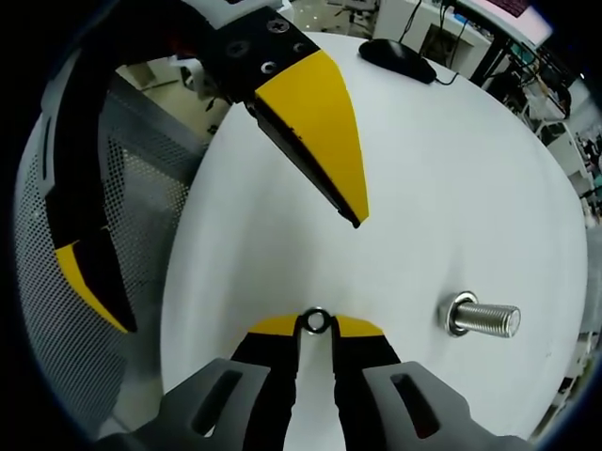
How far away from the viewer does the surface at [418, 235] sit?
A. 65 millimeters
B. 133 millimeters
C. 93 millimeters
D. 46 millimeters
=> B
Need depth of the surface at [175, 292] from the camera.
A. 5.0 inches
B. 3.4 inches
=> A
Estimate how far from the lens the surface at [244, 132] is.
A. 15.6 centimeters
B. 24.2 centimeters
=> A
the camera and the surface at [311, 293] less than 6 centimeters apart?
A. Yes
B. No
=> B
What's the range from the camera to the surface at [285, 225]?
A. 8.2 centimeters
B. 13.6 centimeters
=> B
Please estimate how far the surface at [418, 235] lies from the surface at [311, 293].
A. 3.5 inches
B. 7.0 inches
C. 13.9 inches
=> A
